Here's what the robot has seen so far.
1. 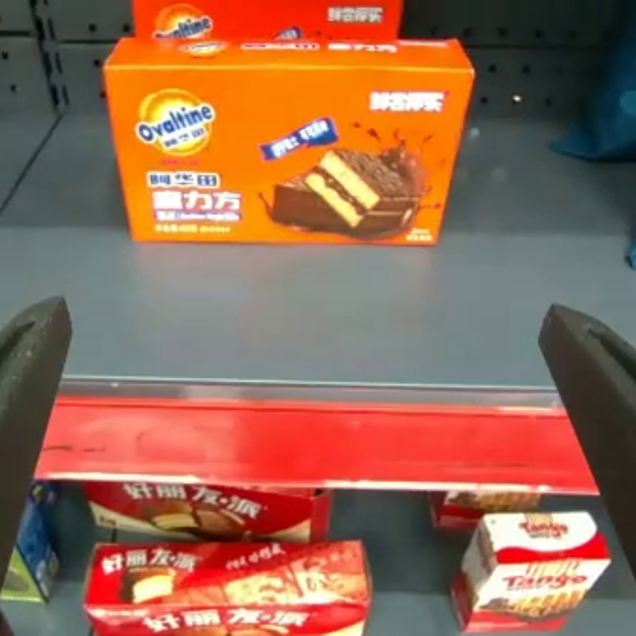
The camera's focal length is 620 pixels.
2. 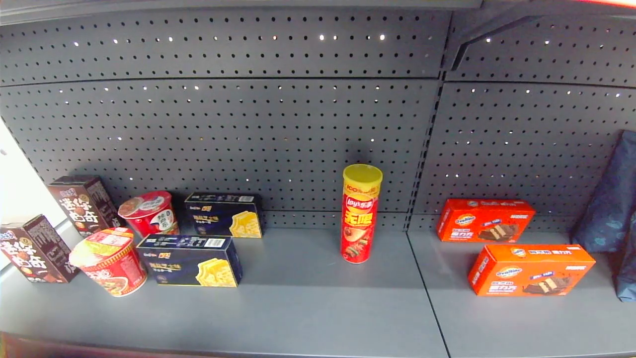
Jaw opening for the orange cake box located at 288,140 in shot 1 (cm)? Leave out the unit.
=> 10.8
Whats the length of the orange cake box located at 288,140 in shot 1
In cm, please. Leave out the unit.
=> 18.7
